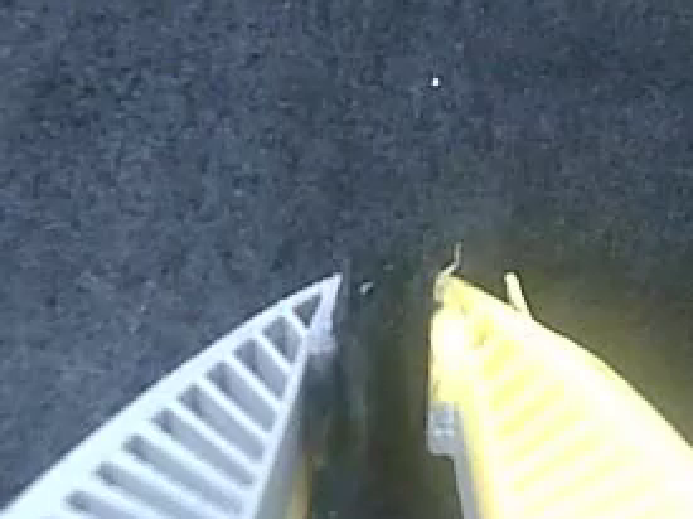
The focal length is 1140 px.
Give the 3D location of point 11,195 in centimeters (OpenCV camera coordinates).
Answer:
(-3.9, -0.8, 13.9)

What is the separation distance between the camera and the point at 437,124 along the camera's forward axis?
0.135 metres

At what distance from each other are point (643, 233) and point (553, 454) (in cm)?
4.3

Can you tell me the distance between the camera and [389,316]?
136 millimetres

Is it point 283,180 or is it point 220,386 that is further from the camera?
point 283,180

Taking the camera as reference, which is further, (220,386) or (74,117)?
(74,117)

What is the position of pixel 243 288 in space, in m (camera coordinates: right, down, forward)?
(-0.012, 0.003, 0.138)

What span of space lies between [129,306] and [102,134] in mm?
20

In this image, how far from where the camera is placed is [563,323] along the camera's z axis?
0.135 m

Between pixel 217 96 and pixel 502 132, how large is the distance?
0.034m

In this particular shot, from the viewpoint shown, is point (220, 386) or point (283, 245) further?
point (283, 245)

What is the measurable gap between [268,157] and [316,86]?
0.033 feet

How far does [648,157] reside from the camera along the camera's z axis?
0.438 feet

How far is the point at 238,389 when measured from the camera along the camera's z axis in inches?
4.44

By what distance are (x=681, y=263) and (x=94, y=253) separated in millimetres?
69

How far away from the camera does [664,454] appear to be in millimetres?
94

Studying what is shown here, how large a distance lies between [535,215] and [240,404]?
44mm

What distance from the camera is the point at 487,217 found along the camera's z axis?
135mm

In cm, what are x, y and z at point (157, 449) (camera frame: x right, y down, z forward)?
(-1.6, 1.6, 10.3)

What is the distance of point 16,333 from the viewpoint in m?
0.140

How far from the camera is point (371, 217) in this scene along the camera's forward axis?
136 mm
